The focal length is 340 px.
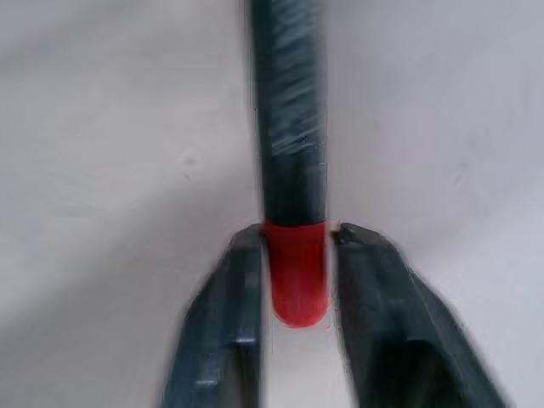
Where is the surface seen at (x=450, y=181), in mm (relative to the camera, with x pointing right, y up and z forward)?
(70, 9, 128)

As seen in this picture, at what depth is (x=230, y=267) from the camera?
7.3cm

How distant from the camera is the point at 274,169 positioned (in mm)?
81

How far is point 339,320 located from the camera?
0.269 ft

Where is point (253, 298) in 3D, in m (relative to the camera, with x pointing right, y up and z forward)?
(-0.003, -0.019, 0.067)

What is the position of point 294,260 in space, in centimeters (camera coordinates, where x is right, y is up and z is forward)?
(0.7, -1.5, 9.1)

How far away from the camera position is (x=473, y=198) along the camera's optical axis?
0.434 ft

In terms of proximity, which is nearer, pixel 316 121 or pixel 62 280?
pixel 316 121

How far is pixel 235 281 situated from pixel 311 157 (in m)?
0.03

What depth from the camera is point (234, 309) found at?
65 mm

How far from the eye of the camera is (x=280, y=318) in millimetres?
101

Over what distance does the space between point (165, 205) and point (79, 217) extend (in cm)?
3.1

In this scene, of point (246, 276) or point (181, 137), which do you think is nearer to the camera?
point (246, 276)

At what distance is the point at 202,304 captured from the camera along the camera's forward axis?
0.07 meters

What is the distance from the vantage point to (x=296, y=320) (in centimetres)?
10.0

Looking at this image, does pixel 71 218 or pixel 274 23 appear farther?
pixel 71 218

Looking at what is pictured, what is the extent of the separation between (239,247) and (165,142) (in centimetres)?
5.4

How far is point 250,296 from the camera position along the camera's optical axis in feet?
0.22

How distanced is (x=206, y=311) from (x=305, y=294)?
0.127 ft

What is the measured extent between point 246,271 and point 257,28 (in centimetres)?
5.2
